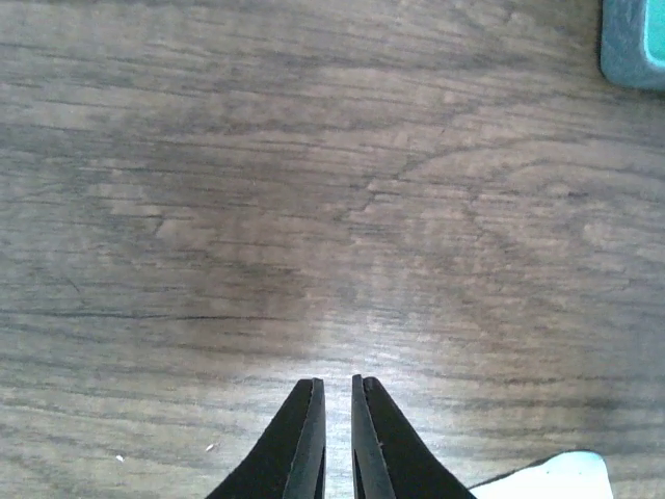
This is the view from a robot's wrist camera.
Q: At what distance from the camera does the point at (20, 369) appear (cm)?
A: Approximately 11.0 centimeters
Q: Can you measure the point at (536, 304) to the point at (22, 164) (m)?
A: Approximately 0.161 meters
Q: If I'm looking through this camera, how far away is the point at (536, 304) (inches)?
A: Approximately 5.5 inches
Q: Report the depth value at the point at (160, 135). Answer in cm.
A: Approximately 11.1 centimeters
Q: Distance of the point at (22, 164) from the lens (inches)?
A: Approximately 4.1 inches
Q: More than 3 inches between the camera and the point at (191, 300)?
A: Yes
